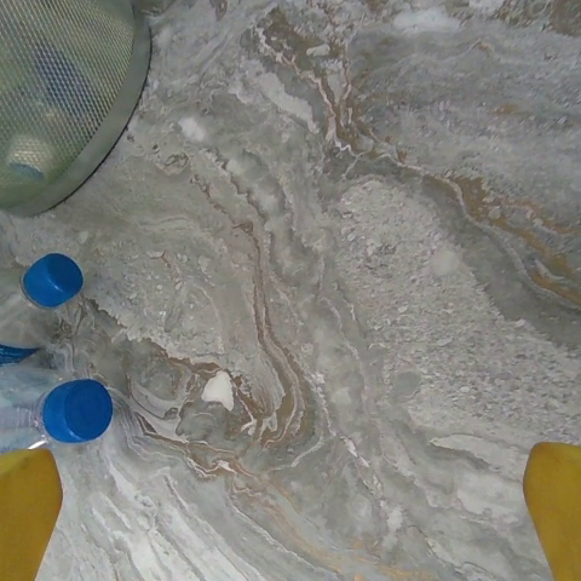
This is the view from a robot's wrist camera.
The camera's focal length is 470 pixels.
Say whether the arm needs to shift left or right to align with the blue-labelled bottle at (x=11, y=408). left
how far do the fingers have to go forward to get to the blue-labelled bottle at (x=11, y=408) 132 millimetres
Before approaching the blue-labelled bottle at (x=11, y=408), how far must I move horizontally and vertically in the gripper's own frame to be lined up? left by 150 millimetres and down by 93 millimetres
